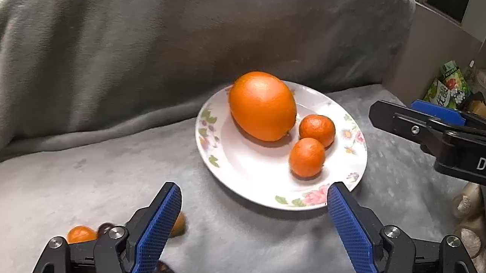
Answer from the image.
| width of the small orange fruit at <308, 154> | 1.3 inches |
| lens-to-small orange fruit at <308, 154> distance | 8.2 inches |
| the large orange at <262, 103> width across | 2.9 inches |
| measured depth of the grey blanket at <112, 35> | 6.7 inches |
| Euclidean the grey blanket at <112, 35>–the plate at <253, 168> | 7.3 inches |
